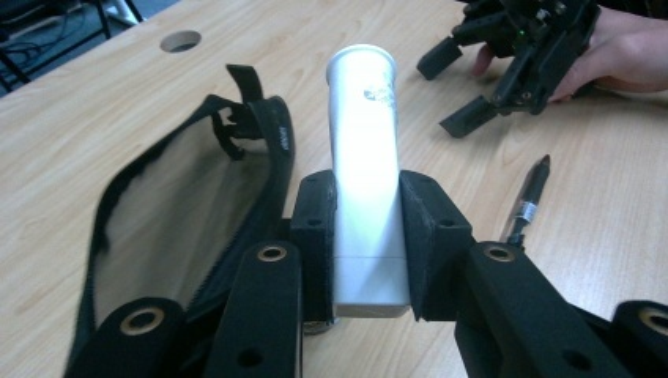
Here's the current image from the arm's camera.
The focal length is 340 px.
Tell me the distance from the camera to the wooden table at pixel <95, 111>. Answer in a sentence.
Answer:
Relative to the camera, the wooden table at pixel <95, 111> sits at a depth of 34.2 cm.
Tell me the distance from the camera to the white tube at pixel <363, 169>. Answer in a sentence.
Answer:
Relative to the camera, the white tube at pixel <363, 169> sits at a depth of 10.8 cm.
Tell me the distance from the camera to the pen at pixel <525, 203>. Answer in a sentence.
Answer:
Relative to the camera, the pen at pixel <525, 203> sits at a depth of 24.1 cm.
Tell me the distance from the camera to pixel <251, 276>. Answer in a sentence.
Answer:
Relative to the camera, pixel <251, 276> sits at a depth of 6.6 cm.
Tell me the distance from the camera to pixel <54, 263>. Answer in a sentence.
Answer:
Relative to the camera, pixel <54, 263> sits at a depth of 24.1 cm.
